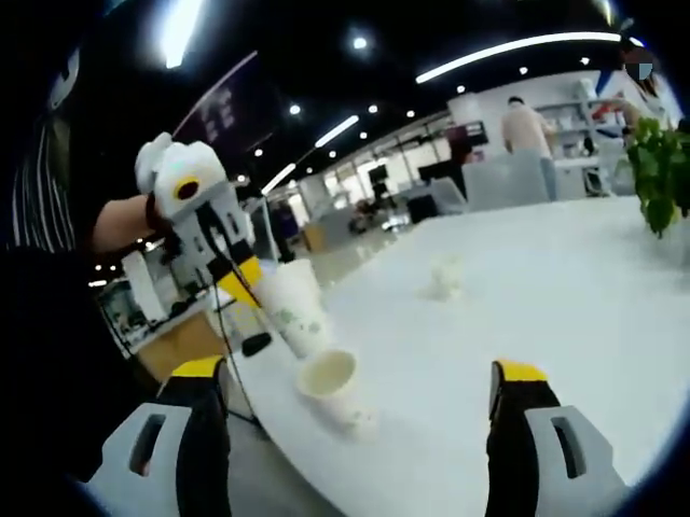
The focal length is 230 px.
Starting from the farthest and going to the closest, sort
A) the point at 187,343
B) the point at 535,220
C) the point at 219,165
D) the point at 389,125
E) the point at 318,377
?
the point at 389,125 > the point at 187,343 > the point at 535,220 > the point at 318,377 > the point at 219,165

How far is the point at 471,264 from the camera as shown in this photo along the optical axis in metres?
0.561

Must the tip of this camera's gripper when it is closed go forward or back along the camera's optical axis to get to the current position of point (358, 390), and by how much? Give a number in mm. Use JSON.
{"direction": "forward", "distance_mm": 90}

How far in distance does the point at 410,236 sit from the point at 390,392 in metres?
0.862

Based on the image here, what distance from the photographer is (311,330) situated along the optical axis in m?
0.199

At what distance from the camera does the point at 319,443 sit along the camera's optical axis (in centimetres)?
23.2

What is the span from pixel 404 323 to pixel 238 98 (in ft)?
2.623

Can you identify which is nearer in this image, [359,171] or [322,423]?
[322,423]

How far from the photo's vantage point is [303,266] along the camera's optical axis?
8.32 inches

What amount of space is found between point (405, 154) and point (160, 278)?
7090 millimetres

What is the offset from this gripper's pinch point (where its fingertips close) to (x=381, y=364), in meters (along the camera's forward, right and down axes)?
(0.226, 0.030, 0.116)

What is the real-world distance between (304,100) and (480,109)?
11.629 ft

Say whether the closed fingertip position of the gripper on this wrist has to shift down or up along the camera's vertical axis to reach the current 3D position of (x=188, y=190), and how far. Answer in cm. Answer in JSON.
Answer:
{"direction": "up", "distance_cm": 12.0}

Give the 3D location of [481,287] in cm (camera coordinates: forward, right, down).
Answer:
(44.4, 27.3, 5.4)

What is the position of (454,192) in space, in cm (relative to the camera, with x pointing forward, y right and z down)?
(204.2, 96.9, -69.0)

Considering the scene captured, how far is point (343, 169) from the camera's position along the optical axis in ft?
17.446

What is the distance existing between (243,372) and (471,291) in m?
0.558

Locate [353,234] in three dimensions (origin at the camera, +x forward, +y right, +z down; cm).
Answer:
(545.2, -7.2, -66.6)

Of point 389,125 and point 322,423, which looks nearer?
point 322,423

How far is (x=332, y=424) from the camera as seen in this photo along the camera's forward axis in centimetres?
26.0

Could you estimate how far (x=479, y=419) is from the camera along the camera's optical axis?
18.7cm

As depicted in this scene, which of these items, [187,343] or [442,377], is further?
[187,343]

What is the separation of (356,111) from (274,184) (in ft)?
8.639

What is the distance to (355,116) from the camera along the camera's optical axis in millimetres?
4017

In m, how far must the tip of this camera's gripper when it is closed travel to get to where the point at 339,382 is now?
0.143

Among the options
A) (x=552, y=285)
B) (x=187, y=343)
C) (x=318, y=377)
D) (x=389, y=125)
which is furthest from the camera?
(x=389, y=125)

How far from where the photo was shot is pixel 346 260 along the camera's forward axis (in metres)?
4.361
